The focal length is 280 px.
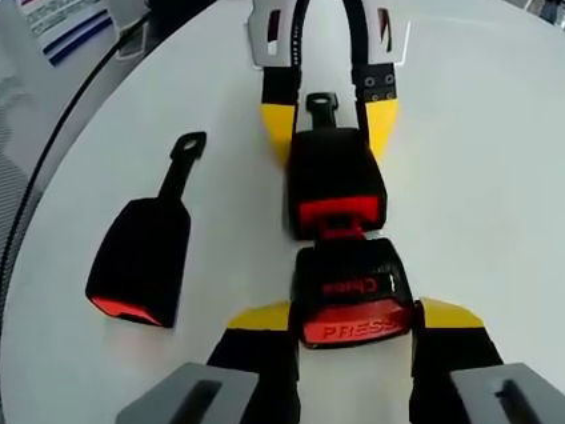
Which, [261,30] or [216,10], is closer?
[261,30]

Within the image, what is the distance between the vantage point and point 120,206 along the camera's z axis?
19.9cm

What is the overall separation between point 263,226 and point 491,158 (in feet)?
0.566

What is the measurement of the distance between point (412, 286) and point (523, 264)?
7.2 cm

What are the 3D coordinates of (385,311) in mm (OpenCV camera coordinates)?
(40, 41, 103)

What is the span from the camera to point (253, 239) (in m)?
0.163

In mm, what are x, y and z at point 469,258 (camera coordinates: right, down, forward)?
(100, 28, 129)

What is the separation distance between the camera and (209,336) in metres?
0.131

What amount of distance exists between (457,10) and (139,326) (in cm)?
77.1

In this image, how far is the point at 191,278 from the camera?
15.3 cm

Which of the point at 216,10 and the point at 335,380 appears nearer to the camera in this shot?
the point at 335,380

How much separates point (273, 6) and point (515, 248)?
198mm

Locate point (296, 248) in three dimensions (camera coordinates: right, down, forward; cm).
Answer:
(0.7, 2.0, 15.5)

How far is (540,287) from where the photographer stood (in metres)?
0.105

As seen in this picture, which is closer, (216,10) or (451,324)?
(451,324)

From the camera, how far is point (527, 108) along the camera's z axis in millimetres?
194

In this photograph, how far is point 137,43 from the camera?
142.1 cm

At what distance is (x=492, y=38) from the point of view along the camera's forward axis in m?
0.316

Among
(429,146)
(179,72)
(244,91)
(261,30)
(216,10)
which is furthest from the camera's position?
(216,10)

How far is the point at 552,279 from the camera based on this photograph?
0.105 metres

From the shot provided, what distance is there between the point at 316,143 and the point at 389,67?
0.205 ft

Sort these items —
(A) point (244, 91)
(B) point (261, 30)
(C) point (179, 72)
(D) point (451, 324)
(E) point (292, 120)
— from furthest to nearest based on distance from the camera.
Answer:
(C) point (179, 72)
(A) point (244, 91)
(E) point (292, 120)
(B) point (261, 30)
(D) point (451, 324)

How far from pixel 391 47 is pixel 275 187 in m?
0.113
